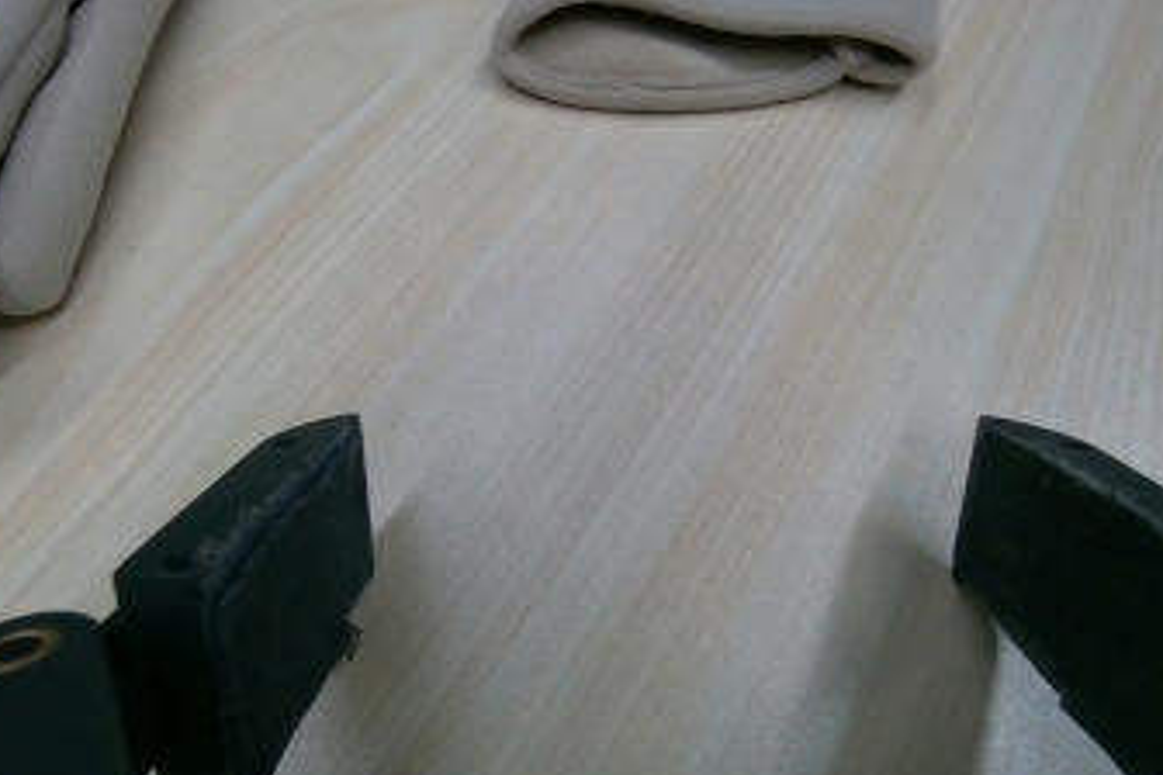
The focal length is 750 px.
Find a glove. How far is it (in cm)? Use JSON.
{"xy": [1, 74], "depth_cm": 12.4}
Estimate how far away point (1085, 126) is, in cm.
14.4
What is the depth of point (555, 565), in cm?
10.3
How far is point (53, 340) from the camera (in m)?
0.12
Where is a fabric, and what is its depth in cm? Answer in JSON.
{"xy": [610, 53], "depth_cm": 15.3}
